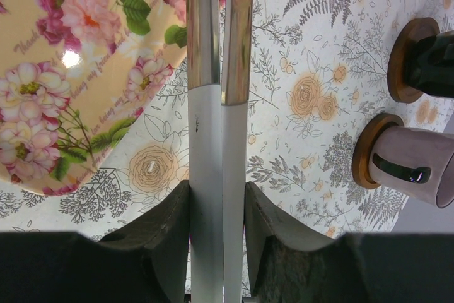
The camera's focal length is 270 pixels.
**Question:** How far should the end effector advance along its axis to be level with the floral rectangular tray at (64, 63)? Answer in cm.
**Answer:** Looking down the gripper's axis, the fingertips are behind the floral rectangular tray by 6.3 cm.

**Question:** Side offset from my fingertips to the floral rectangular tray? Answer in cm.
**Answer:** Seen from the wrist camera, the floral rectangular tray is offset from the fingertips by 9.2 cm to the left.

